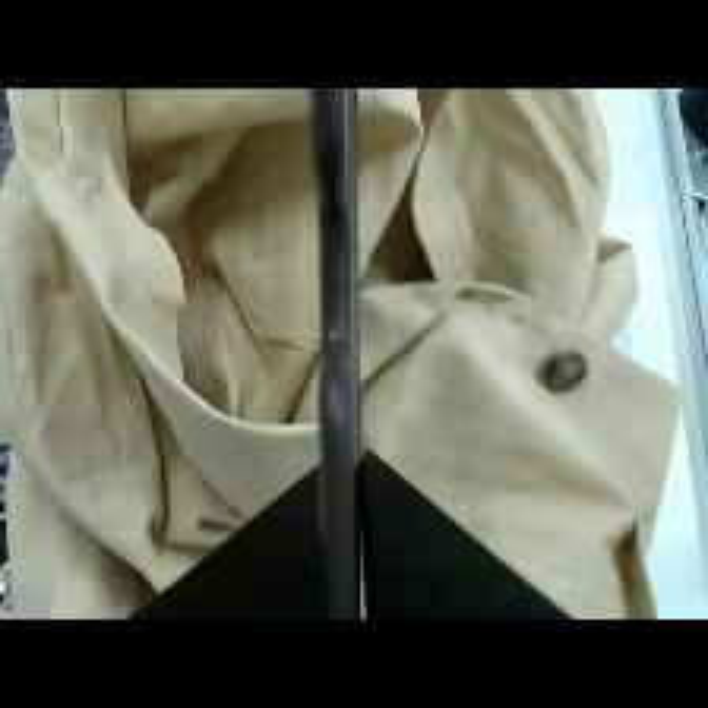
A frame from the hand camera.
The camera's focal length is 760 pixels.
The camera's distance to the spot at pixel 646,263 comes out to 47.0 centimetres.
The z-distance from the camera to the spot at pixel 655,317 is 44.9 centimetres.
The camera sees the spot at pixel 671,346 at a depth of 44.1 centimetres.
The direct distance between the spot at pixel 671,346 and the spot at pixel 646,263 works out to 5.9 centimetres.
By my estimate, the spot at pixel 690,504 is 38.6 centimetres from the camera.
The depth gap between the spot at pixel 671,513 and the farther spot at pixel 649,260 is 9.4 centimetres.
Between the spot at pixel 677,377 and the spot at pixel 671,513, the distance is 8.8 centimetres.
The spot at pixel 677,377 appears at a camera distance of 42.9 centimetres.
